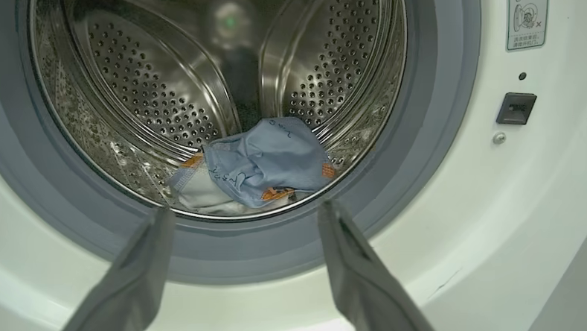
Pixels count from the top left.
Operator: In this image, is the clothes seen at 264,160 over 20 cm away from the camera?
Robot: Yes
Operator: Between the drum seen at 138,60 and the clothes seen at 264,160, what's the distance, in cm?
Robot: 24.0 cm
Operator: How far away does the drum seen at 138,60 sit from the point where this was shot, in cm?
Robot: 47.2 cm
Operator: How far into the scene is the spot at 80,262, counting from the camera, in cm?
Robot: 26.4 cm
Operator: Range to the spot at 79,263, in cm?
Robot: 26.4 cm
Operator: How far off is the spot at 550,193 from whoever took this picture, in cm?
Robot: 26.4 cm
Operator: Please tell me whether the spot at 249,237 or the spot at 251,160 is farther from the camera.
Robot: The spot at 251,160
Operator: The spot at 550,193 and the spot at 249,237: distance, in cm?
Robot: 22.2 cm
